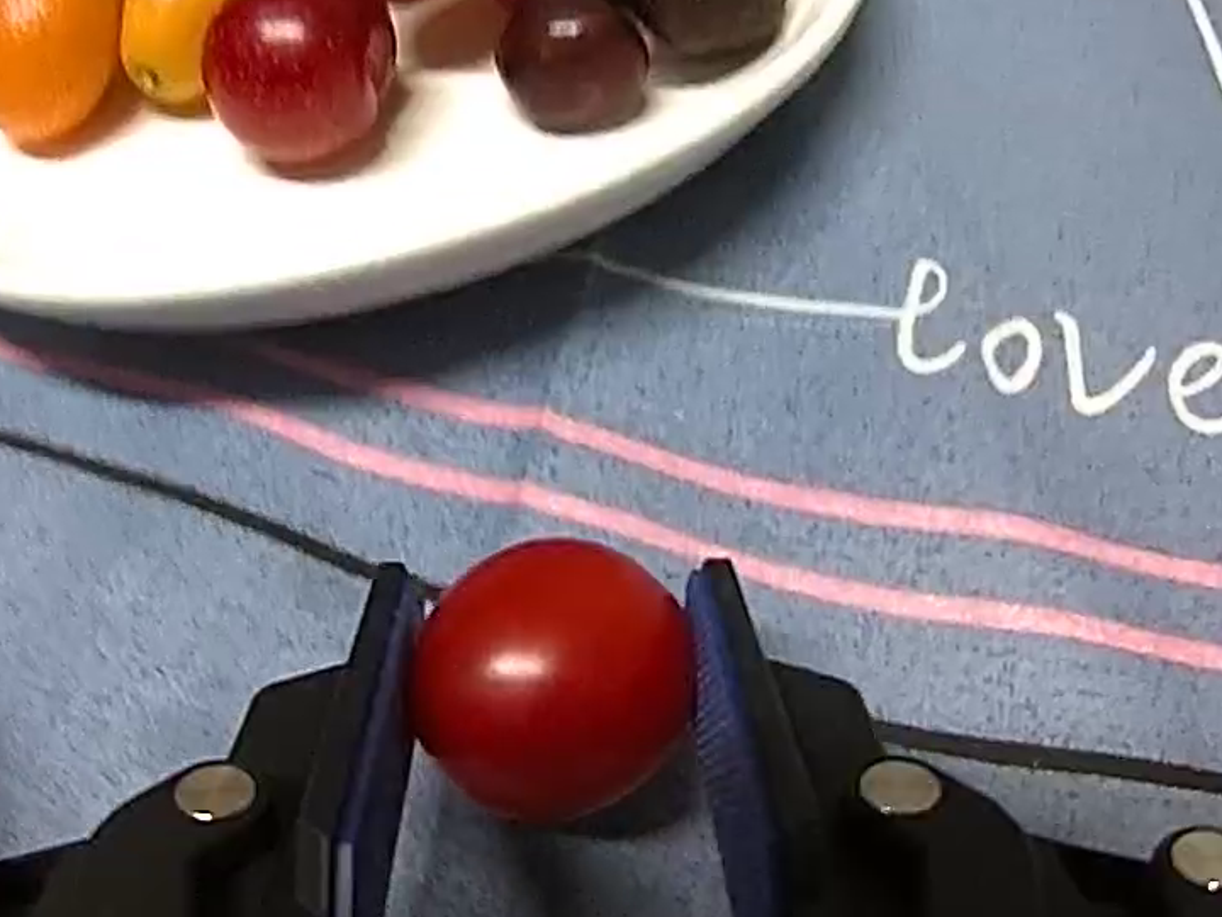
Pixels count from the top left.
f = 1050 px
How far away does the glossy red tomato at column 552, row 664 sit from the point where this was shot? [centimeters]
10.4 centimeters
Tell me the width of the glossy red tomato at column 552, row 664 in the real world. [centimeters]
3.1 centimeters
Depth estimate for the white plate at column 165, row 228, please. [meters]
0.204 meters
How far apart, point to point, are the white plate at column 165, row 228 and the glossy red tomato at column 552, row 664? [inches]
5.5 inches
